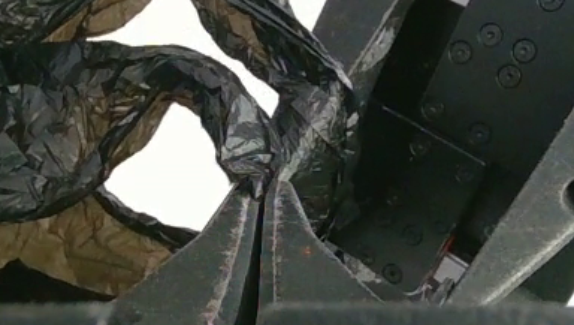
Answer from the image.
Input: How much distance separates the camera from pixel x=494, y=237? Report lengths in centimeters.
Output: about 14.7cm
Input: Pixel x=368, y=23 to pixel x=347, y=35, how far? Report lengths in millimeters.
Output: about 6mm
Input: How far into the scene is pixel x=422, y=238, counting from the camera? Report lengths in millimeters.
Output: about 191mm
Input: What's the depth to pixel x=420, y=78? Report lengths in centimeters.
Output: about 18.6cm
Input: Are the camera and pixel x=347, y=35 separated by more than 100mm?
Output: yes
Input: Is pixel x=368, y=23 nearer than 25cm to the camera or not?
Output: yes
